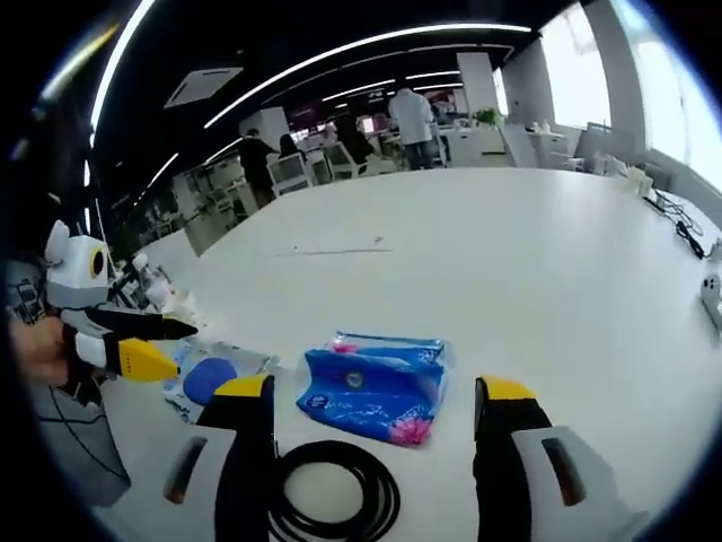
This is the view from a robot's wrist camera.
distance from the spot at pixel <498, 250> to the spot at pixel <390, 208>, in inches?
About 12.3 in
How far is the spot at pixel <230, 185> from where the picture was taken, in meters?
About 4.133 m
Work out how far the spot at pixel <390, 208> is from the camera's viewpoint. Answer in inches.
About 22.8 in
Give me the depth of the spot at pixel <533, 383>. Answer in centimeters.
About 16.7 cm
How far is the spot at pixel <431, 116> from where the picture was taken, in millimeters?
About 2083 mm
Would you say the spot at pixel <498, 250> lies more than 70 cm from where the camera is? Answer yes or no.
No
